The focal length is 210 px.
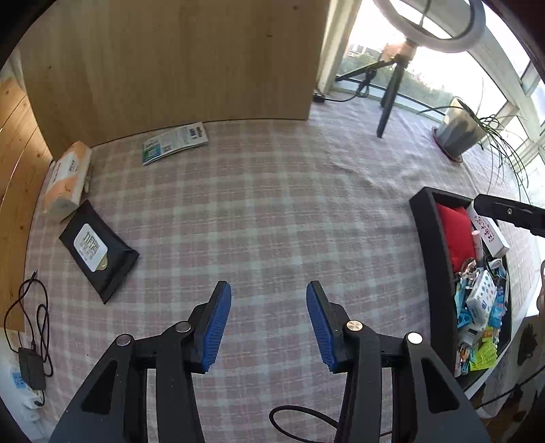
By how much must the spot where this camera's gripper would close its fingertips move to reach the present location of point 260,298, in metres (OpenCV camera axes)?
(-0.009, 0.040, 0.084)

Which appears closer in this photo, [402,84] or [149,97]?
[149,97]

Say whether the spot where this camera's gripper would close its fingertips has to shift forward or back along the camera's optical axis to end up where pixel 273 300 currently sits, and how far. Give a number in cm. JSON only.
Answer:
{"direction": "forward", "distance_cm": 8.4}

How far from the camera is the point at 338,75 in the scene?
327mm

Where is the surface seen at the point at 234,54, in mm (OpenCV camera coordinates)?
(-43, -215, 191)

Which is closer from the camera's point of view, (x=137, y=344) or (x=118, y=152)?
(x=137, y=344)

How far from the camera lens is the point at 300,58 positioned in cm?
20.7

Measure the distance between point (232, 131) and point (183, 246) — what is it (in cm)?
18.7

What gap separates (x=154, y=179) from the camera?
0.827ft

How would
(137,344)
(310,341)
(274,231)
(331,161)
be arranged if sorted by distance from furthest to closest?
1. (331,161)
2. (274,231)
3. (310,341)
4. (137,344)

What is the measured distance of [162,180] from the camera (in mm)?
253

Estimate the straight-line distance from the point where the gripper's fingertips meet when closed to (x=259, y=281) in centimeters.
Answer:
9.4

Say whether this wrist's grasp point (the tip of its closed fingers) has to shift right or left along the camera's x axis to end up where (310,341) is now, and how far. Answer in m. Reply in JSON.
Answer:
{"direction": "right", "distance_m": 0.045}

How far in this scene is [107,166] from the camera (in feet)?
0.828

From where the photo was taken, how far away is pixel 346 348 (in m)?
0.065

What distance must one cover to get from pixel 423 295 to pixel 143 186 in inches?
16.74

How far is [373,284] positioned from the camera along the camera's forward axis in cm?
23.2

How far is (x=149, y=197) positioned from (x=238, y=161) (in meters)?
0.132

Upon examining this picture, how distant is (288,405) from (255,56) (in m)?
0.417

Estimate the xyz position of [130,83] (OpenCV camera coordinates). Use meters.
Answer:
(-0.184, -0.192, 0.181)

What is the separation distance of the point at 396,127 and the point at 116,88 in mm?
523

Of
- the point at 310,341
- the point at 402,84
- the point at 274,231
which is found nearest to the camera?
the point at 310,341

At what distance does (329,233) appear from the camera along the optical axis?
0.249 meters

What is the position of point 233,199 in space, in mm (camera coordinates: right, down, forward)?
(-44, -35, 253)

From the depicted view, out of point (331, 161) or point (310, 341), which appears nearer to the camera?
point (310, 341)

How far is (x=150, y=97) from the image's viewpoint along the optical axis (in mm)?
211

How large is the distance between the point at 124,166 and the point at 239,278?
9.65 inches
